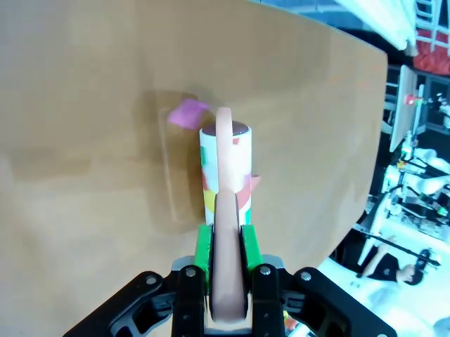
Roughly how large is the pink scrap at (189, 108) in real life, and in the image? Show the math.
Physical size ≈ 2.8 cm
Edge pixels: (182, 128), (193, 98)
Size in the image = sqrt((193 - 182)^2 + (128 - 98)^2) = 32 px
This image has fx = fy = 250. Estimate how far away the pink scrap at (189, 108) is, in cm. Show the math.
Distance = focal length * physical size / size in the image = 250 * 2.8 / 32 = 21.9 cm
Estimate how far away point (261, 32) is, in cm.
24.5
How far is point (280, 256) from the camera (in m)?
0.433
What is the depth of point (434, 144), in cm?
314.6
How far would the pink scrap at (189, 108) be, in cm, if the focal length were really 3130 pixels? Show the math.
Distance = focal length * physical size / size in the image = 3130 * 2.8 / 32 = 273.9 cm
